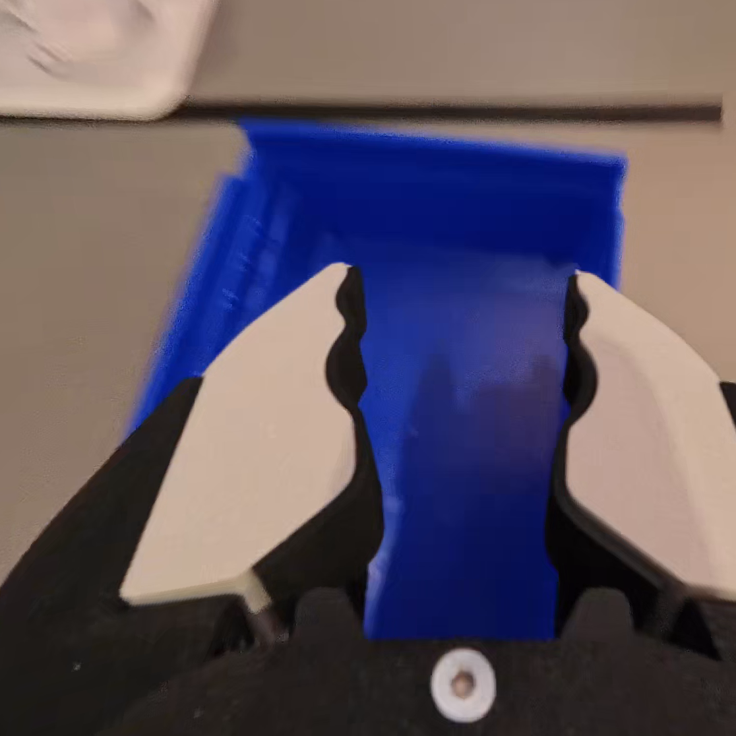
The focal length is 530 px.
(1) Range to the surface at (539, 131)? Write numbers in words.
Solution: three hundred sixty-seven millimetres
(2) Range to the surface at (632, 143)? Write numbers in words.
Solution: three hundred forty-four millimetres
(3) Range to the surface at (508, 626)? Write numbers in words.
Solution: two hundred ninety-six millimetres
(4) Range to the surface at (356, 554)? Write numbers in words.
Solution: seventy-six millimetres
